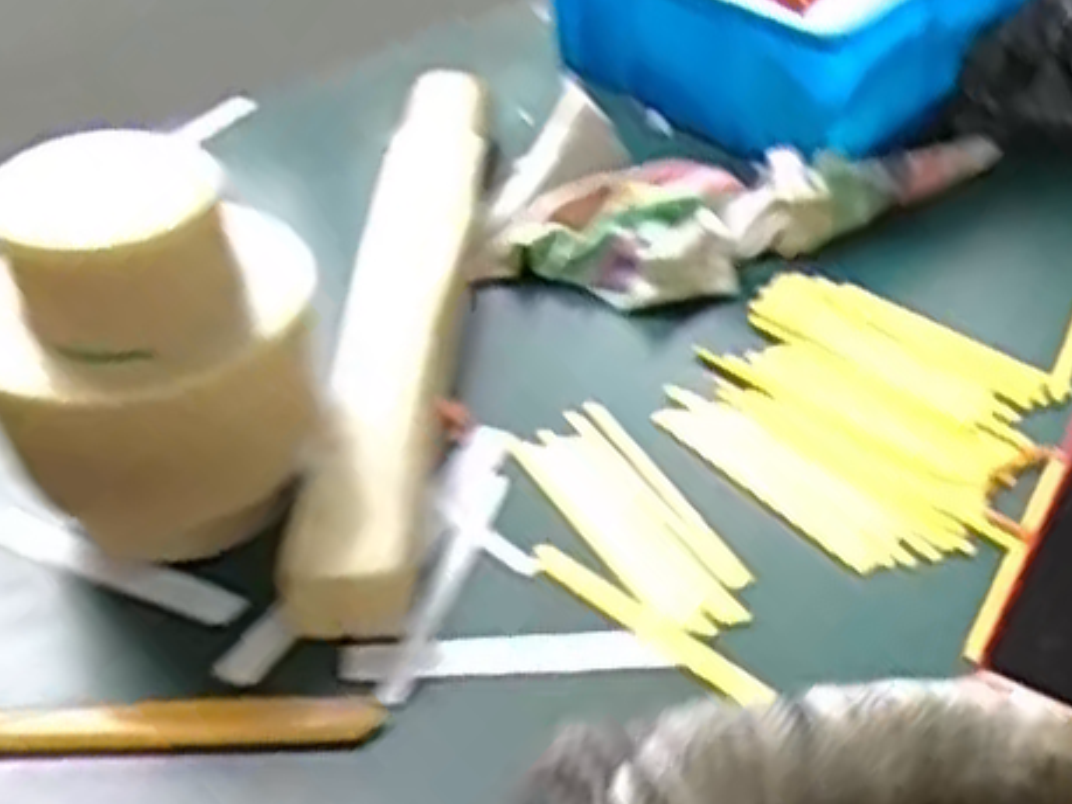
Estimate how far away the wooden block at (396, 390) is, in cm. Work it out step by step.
Edge pixels: (475, 75), (328, 641)
Real span ≈ 23.9 cm
Span in pixels = sqrt((475 - 328)^2 + (641 - 75)^2) = 585 px
Focal length ≈ 1530 px
Depth = focal length * real span / span in pixels = 1530 * 23.9 / 585 = 62.5 cm
